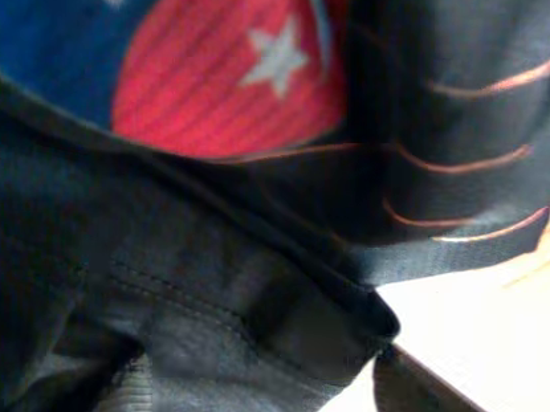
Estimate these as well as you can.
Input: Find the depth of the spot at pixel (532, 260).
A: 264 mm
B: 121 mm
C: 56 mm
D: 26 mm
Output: B
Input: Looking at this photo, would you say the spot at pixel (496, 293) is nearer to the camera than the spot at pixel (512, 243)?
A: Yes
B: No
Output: B
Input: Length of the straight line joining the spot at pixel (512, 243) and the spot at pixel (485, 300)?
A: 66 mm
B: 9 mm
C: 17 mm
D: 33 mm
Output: D
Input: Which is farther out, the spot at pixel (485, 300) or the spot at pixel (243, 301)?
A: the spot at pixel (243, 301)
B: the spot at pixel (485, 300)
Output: B
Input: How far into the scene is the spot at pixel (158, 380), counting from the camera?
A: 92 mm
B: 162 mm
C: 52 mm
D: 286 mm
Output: A
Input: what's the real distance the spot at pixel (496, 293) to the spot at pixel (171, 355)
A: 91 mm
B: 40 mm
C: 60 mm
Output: A
